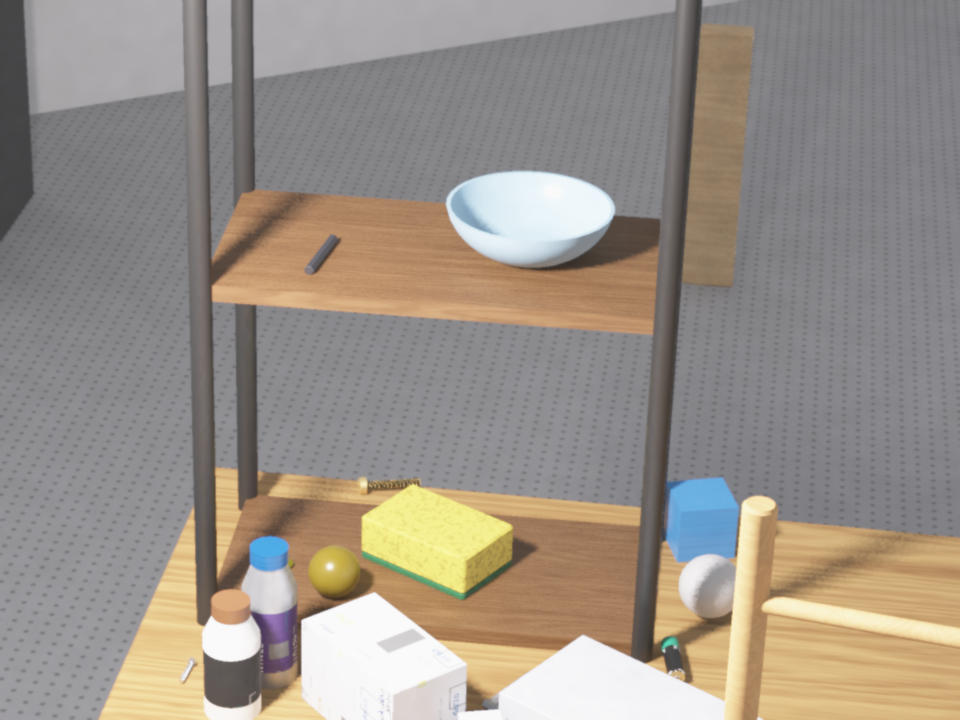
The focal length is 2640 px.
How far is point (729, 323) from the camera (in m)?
4.577
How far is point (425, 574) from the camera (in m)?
2.200
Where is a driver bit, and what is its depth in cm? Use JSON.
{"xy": [320, 254], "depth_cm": 206.7}
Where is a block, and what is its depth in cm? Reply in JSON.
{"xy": [700, 519], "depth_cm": 225.8}
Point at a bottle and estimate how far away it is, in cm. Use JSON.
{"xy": [274, 610], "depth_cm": 205.6}
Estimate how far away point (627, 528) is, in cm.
229.6
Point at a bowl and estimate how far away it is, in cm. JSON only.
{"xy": [530, 217], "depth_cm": 213.4}
